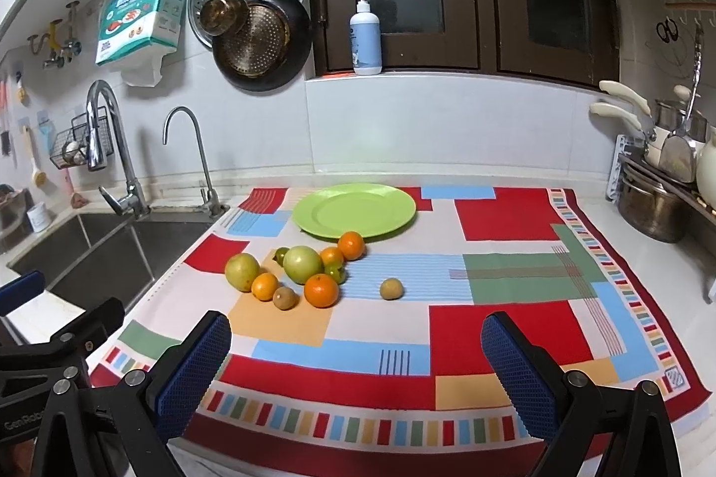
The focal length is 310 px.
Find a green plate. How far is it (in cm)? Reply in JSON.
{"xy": [371, 210], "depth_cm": 56.7}
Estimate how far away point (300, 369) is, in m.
0.28
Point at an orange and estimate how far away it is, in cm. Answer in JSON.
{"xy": [322, 291], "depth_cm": 34.7}
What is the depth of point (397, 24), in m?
0.56
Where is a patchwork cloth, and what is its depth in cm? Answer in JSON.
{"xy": [366, 389], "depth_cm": 25.2}
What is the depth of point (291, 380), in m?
0.26
